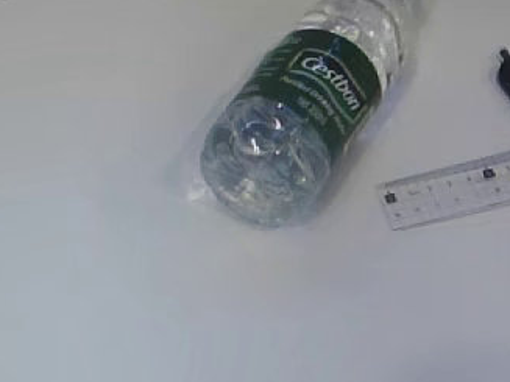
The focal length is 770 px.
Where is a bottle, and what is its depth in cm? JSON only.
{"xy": [308, 95], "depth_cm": 35.9}
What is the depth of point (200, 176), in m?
0.41
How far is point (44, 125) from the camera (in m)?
0.44
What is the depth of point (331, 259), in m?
0.38
